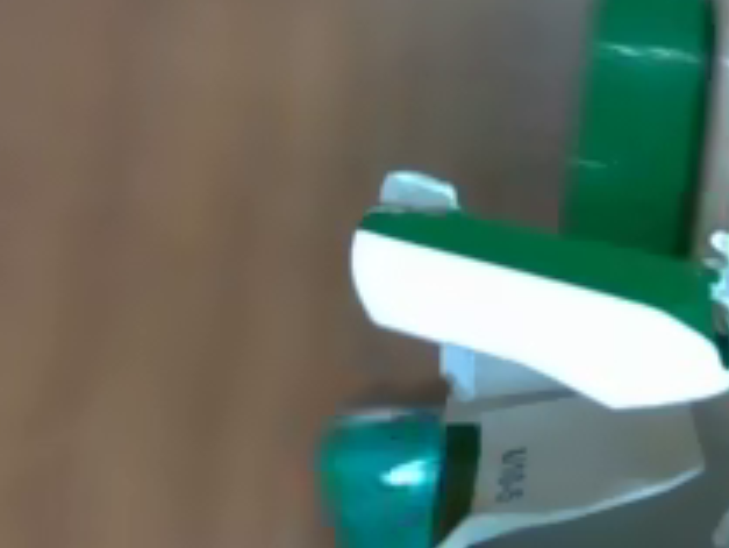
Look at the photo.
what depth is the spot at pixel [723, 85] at Roughly 0.198 m
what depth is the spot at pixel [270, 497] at Roughly 0.256 m
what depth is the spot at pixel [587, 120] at Roughly 0.216 m
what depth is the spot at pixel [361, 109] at Roughly 0.278 m
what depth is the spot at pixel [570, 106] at Roughly 0.268 m
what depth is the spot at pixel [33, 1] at Roughly 0.301 m
